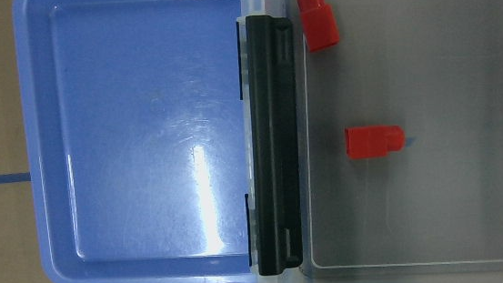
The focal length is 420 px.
the red block at (367, 142) grip opening (inches):
1.3
distance from camera to the red block at (367, 142) (inches):
16.6
the red block at (367, 142) long side (inches):
2.4
